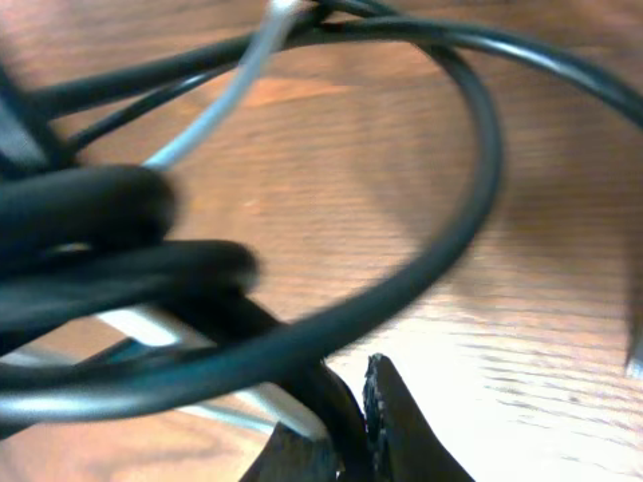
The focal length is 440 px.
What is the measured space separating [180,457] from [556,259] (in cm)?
20.9

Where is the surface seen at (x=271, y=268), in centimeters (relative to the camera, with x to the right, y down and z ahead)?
(-2.4, 1.3, 21.2)

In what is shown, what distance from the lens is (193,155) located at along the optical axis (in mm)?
237

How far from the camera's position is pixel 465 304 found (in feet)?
0.56

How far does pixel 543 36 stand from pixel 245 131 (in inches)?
5.47

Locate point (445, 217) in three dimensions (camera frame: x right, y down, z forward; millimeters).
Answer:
(50, -9, 174)

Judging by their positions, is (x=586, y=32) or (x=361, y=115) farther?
(x=361, y=115)

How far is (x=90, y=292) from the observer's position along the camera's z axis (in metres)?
0.06

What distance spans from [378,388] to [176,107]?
0.22 metres

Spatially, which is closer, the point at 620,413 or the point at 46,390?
the point at 46,390

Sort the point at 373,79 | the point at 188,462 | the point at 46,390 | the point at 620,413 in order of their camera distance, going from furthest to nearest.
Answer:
the point at 188,462 > the point at 373,79 > the point at 620,413 > the point at 46,390

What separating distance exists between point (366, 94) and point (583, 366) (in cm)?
13.9

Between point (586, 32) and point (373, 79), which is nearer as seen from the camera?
point (586, 32)

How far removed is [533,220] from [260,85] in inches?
5.66

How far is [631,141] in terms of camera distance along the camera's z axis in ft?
0.47

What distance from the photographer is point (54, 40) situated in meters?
0.30

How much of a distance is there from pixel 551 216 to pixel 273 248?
4.78 inches

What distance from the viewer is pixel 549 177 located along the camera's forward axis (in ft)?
0.52

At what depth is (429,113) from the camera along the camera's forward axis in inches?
7.04

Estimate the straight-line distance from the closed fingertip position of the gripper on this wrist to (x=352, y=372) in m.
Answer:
0.10

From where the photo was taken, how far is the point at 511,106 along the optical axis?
0.16 meters

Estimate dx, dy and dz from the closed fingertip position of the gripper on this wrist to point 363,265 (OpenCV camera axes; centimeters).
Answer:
(1.4, -2.4, 9.5)

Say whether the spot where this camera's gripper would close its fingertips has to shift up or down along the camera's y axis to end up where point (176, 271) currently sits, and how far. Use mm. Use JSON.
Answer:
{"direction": "up", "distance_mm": 30}

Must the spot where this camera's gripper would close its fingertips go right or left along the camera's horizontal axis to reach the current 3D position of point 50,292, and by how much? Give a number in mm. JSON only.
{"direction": "left", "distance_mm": 40}

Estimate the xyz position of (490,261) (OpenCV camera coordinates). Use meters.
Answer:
(0.066, 0.008, 0.165)

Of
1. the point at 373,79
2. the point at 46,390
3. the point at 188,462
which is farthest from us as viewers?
the point at 188,462

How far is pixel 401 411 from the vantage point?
68 mm
